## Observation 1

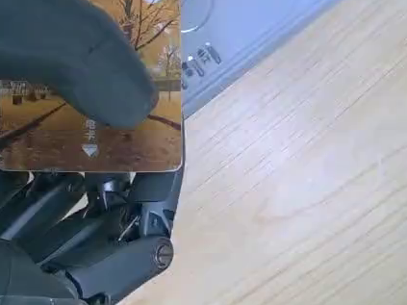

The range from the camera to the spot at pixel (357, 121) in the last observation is 20 centimeters.
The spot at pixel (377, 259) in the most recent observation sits 23 centimeters from the camera.
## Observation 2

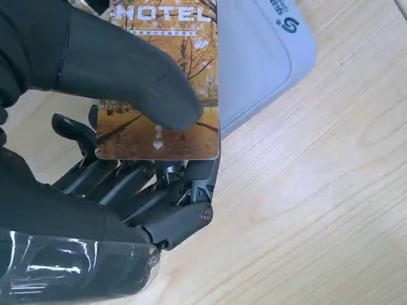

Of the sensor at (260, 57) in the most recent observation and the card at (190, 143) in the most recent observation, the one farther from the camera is the sensor.
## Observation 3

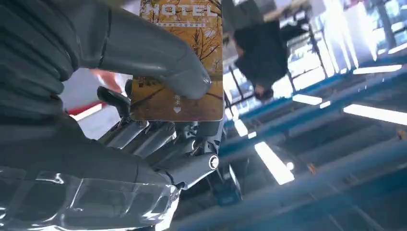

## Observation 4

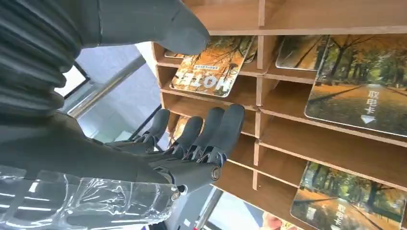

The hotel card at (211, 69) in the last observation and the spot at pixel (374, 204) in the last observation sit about 13 centimeters from each other.
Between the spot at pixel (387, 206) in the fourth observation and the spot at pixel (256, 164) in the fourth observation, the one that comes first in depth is the spot at pixel (387, 206) in the fourth observation.
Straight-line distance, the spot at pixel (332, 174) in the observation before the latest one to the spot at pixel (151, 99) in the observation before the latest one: 254 centimeters.
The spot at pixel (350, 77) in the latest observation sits 10 centimeters from the camera.
